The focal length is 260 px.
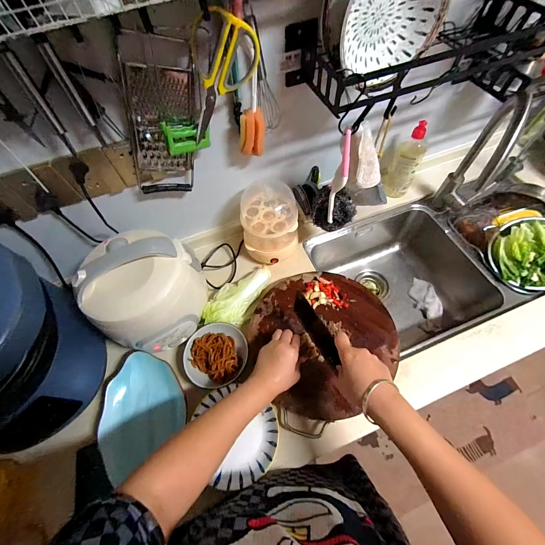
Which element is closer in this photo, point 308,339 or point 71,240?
point 308,339

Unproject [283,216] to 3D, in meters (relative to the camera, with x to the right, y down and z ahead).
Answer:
(0.026, -0.136, 0.642)

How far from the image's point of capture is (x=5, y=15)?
0.229m

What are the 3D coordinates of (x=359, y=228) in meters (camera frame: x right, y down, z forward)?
(0.267, -0.133, 0.806)

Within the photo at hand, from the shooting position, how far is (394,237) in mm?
931

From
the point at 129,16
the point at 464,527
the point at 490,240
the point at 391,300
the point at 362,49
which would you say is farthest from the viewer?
the point at 391,300

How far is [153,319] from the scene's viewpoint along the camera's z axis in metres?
0.491

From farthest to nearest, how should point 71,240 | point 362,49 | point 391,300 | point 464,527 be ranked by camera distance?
point 391,300, point 71,240, point 362,49, point 464,527

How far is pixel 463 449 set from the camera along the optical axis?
1.120 m

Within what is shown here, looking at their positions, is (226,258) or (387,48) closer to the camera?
(387,48)

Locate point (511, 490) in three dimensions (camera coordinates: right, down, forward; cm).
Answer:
(107.5, 97.8, 118.6)

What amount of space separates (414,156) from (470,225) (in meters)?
0.295

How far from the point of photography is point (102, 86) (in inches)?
15.76

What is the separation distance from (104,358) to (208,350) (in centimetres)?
22.7

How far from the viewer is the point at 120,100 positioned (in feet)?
1.368

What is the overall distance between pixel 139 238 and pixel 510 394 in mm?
1671

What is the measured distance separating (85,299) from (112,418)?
0.821 feet

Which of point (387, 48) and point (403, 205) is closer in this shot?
point (387, 48)

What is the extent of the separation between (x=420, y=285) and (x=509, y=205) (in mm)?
356

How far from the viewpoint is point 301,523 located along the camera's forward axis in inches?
12.59

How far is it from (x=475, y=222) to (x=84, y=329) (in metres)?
1.065

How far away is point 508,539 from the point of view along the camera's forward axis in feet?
0.811

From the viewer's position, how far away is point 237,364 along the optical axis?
56.1cm
